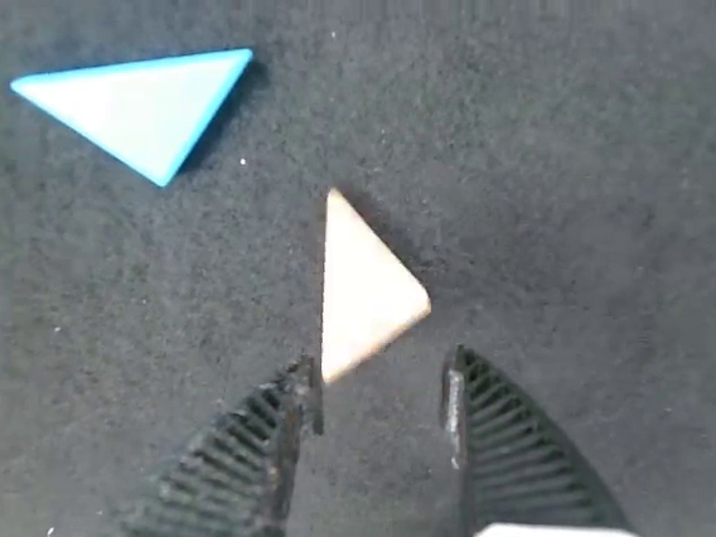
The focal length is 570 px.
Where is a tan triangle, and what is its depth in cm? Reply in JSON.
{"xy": [364, 290], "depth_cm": 14.1}
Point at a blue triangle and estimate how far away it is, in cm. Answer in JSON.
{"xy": [138, 102], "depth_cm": 12.1}
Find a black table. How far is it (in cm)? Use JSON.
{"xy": [598, 151], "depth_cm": 13.8}
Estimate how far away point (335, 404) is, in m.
0.16
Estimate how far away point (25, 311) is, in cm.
14.6
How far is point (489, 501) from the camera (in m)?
0.09
